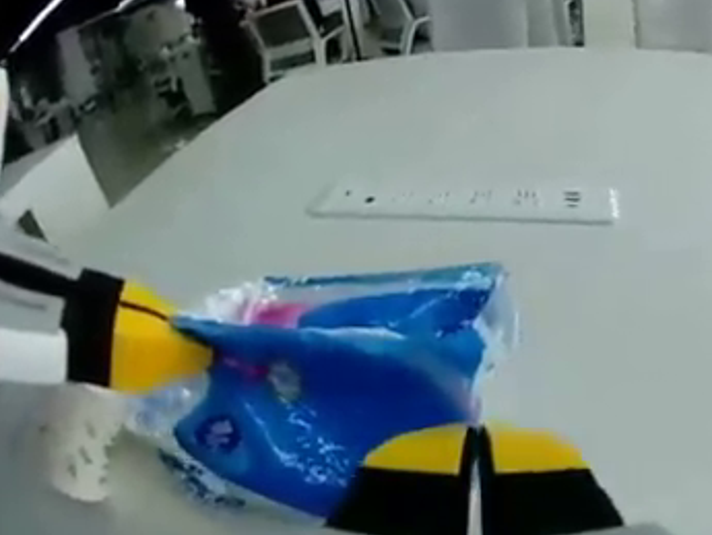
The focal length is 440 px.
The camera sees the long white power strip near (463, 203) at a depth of 38.9 cm.
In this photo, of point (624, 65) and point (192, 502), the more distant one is point (624, 65).
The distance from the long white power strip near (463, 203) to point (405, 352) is 27.5 cm.
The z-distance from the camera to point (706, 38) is 83.9 cm.
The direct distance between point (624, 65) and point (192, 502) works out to 83.9 cm.
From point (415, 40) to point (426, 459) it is 263.5 cm.
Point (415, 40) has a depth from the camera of 231.1 cm.
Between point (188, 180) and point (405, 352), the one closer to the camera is point (405, 352).
